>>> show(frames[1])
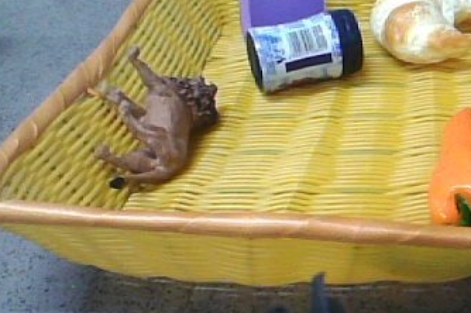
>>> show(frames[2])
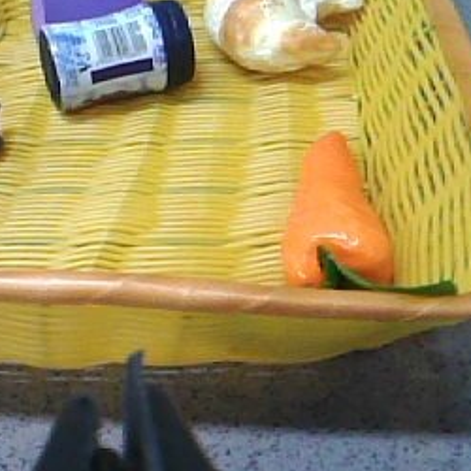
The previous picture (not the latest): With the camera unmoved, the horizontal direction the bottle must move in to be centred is left.
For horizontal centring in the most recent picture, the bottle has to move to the right.
